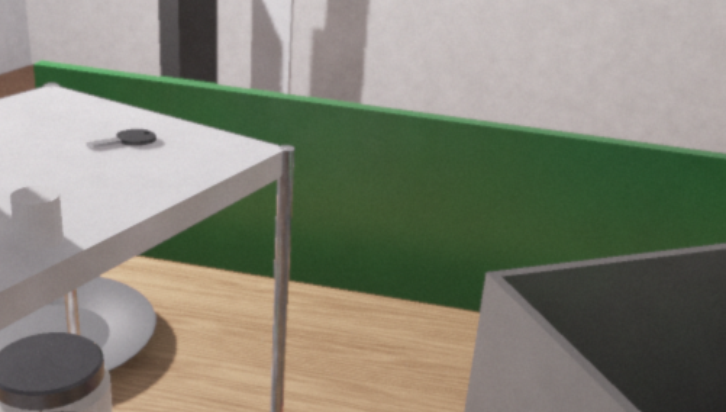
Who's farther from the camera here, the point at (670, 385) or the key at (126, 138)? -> The point at (670, 385).
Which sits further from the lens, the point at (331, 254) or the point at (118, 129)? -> The point at (331, 254).
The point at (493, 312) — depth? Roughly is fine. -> About 58 centimetres.
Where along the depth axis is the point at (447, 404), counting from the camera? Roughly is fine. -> About 80 centimetres.
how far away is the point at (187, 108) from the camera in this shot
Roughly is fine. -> About 103 centimetres.
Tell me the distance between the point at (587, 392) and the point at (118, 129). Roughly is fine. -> About 33 centimetres.
